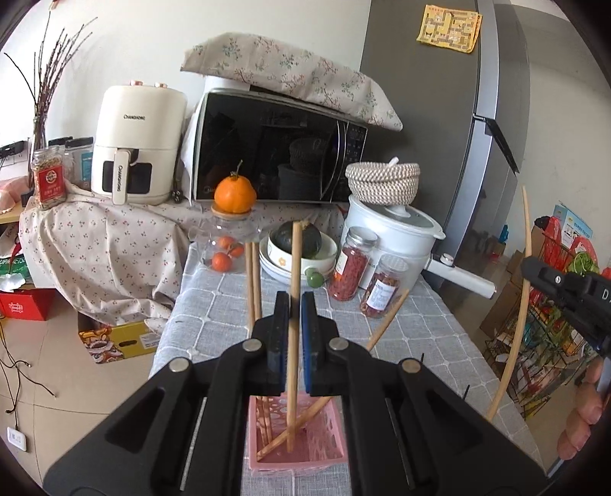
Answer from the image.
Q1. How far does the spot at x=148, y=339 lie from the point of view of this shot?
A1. Estimated at 0.510 m.

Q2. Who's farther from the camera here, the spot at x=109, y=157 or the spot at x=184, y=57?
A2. I think the spot at x=109, y=157.

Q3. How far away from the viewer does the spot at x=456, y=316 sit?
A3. I'd estimate 0.944 m.

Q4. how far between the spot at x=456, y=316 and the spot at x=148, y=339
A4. Best guess: 1.302 m.

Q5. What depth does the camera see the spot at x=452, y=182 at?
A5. The camera is 0.555 m from the spot at x=452, y=182.

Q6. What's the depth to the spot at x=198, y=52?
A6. Close to 0.290 m.

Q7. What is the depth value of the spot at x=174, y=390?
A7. Somewhere near 0.052 m.

